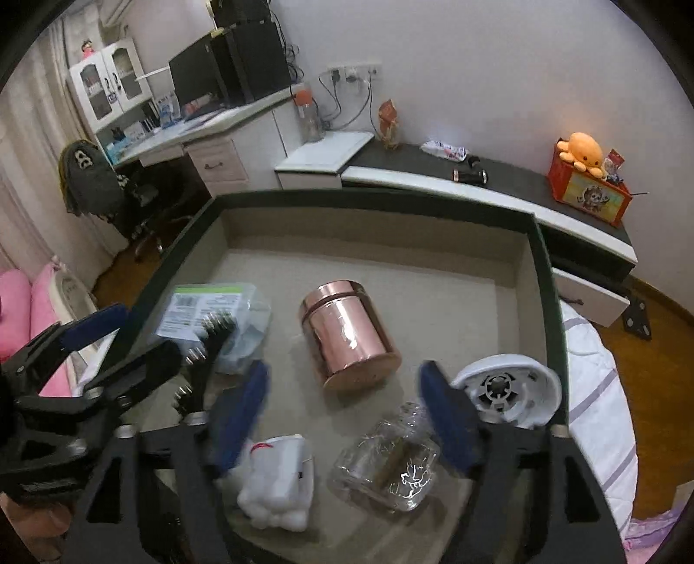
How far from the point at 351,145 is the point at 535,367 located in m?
1.128

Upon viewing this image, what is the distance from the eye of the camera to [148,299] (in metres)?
0.176

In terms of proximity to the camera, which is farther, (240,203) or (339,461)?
(240,203)

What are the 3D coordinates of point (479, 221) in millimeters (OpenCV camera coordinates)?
(101, -55, 172)

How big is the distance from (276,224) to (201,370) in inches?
5.89

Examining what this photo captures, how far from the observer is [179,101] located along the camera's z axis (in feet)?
3.481

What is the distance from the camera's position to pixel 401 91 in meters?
0.841

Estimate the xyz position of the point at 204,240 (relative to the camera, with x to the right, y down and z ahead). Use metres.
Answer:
(-0.132, -0.055, 0.228)

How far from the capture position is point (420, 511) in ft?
0.352

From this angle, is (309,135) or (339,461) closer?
(339,461)

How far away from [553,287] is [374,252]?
0.466ft

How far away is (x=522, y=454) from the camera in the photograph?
5.7 cm

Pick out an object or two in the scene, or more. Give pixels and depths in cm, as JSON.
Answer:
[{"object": "white fan-like housing", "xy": [508, 391], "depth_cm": 10.3}, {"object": "dark-rimmed tray", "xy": [548, 304], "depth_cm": 11.7}, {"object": "copper-coloured canister", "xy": [347, 332], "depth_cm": 13.2}]

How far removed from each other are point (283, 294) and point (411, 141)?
111.7cm

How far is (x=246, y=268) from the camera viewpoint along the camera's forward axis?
9.38 inches

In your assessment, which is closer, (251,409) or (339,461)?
(251,409)

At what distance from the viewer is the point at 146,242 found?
1669mm

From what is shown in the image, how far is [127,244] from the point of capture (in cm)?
176.5
